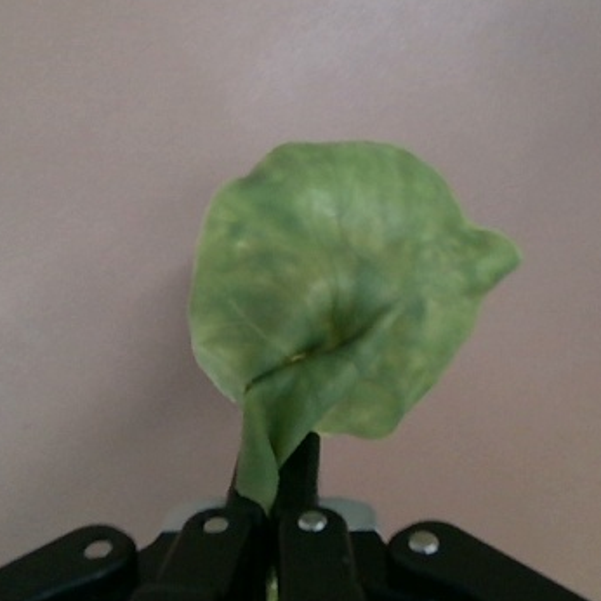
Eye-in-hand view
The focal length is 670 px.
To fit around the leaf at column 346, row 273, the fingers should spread eight centimetres.
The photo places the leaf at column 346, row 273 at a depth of sixteen centimetres.
